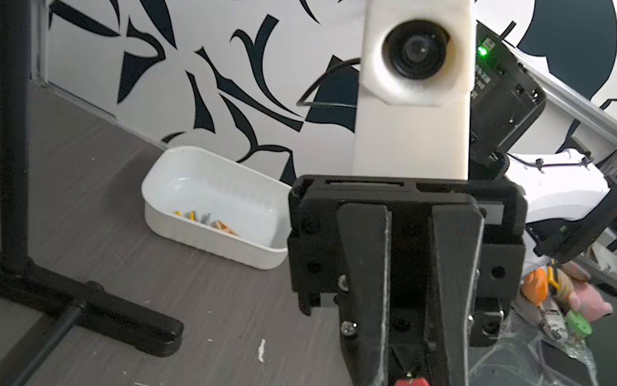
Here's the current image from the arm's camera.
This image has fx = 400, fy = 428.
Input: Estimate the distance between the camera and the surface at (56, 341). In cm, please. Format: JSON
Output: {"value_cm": 52}
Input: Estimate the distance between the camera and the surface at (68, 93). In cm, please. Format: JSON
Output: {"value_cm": 90}
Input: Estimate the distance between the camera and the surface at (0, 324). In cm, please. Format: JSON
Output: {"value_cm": 54}
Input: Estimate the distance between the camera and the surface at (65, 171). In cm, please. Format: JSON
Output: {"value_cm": 73}
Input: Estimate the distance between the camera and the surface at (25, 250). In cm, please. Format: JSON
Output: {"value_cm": 54}
